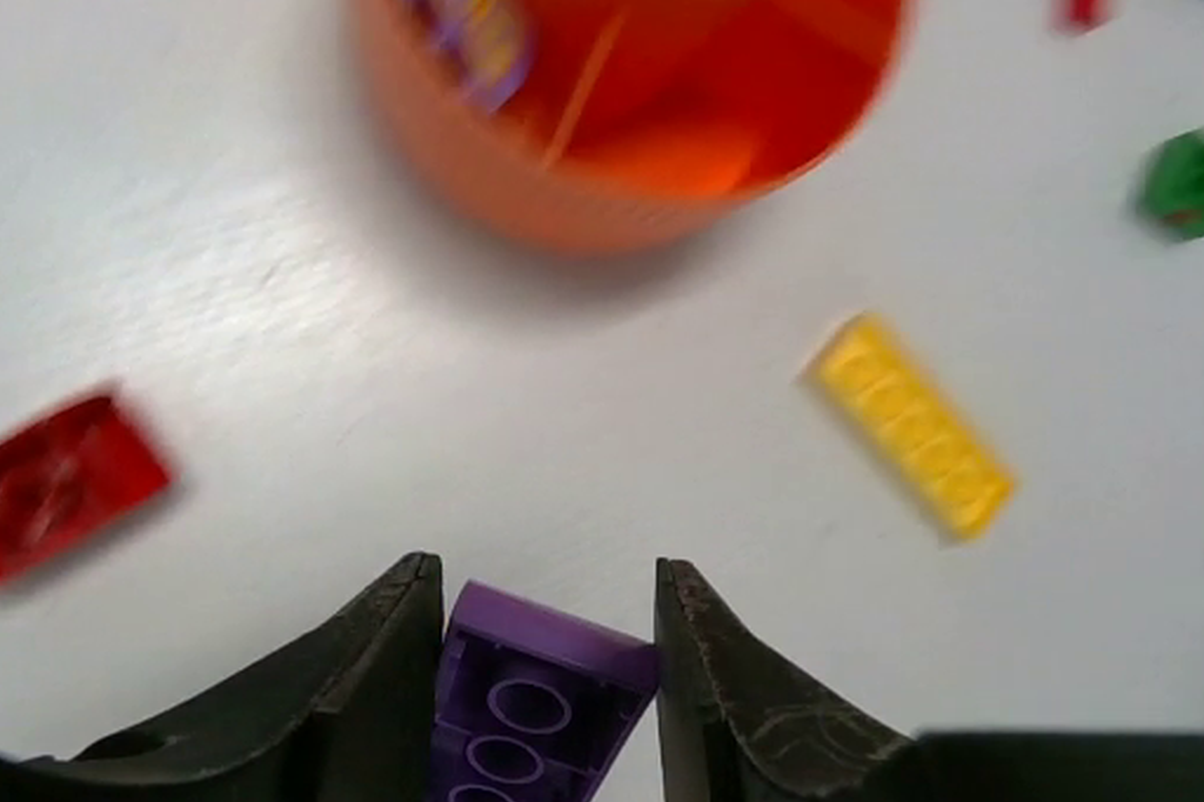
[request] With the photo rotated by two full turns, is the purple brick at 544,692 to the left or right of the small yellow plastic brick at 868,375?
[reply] left
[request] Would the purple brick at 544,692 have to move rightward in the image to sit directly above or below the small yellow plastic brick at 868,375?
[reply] yes
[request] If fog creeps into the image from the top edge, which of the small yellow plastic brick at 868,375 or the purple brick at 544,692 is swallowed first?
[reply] the small yellow plastic brick
